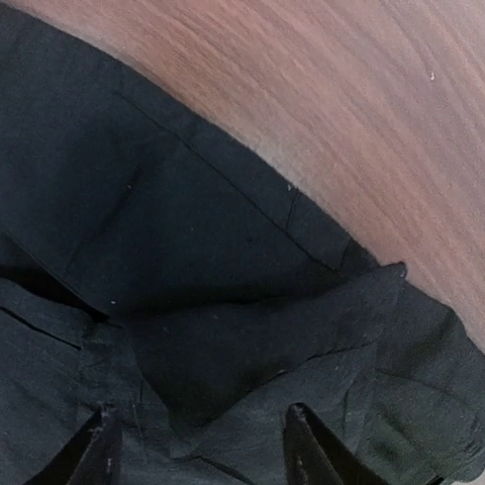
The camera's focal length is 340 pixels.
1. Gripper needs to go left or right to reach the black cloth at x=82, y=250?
Left.
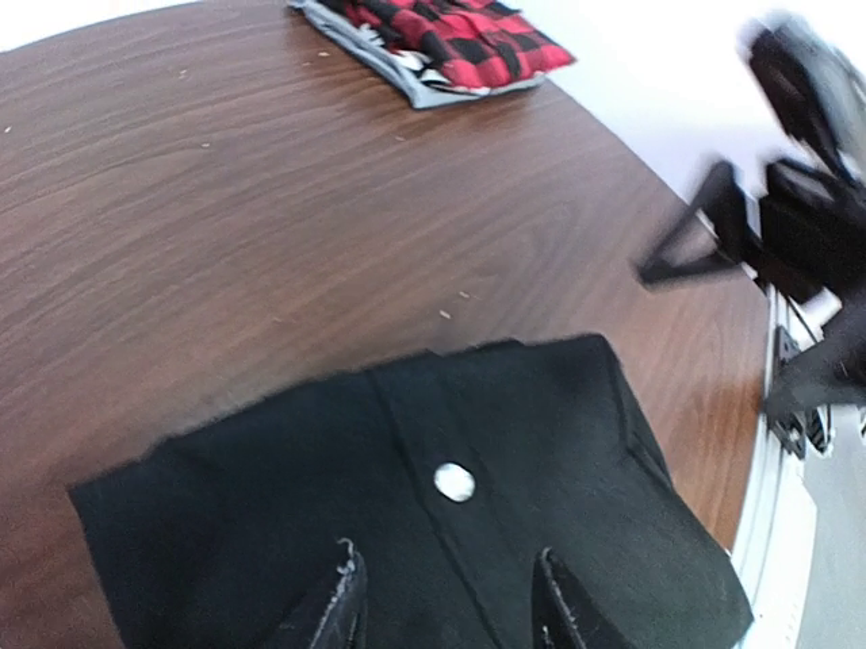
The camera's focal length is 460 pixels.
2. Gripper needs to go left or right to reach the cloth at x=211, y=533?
Left.
